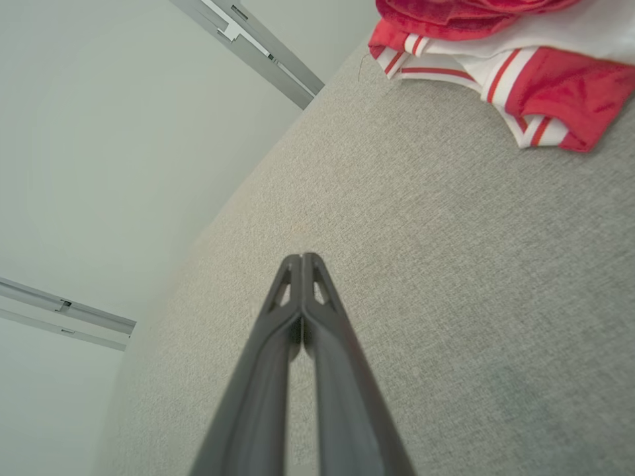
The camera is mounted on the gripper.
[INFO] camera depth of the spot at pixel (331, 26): 0.652 meters
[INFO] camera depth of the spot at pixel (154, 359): 0.442 meters
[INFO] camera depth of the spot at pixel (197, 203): 0.876 meters
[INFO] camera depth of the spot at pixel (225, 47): 0.647 meters
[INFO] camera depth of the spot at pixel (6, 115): 0.652 meters
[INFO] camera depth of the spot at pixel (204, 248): 0.483 meters
